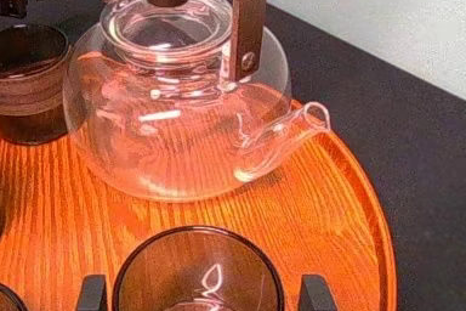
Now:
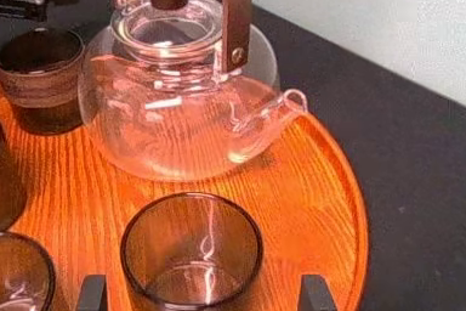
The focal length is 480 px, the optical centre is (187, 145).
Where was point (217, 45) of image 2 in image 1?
[224, 49]
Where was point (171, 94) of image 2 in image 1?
[170, 104]
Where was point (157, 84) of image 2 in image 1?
[153, 93]
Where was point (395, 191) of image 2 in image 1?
[419, 211]
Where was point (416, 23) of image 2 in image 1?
[437, 21]
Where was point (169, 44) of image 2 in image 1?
[167, 47]
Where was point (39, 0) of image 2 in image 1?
out of view
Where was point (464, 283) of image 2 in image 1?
out of view
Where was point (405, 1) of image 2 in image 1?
out of view
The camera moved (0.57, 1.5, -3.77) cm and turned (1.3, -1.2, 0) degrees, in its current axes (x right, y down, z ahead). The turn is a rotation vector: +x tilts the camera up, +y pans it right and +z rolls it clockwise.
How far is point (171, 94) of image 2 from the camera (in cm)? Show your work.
Same point in image 1: (170, 104)
Lens distortion: small
Corrected for the turn = (170, 104) rotated by (-1.3, 1.2, 0) degrees = (180, 115)
Shift in y = 115 - 94 = 21 px
Pixels from centre = 115 - 145 = -30 px
Depth = (focal length * move down - pixels from centre * move ahead) / shift = (480 * 1.5 - (-30) * (-3.77)) / 21 = (720 - 113.1) / 21 = 606.9 / 21 = 28.9 cm
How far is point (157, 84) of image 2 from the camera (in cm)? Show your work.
Same point in image 1: (153, 93)
Lens distortion: small
Corrected for the turn = (153, 93) rotated by (-1.3, 1.2, 0) degrees = (163, 104)
Shift in y = 104 - 84 = 20 px
Pixels from centre = 104 - 145 = -41 px
Depth = (focal length * move down - pixels from centre * move ahead) / shift = (480 * 1.5 - (-41) * (-3.77)) / 20 = (720 - 154.57) / 20 = 565.43 / 20 = 28.3 cm
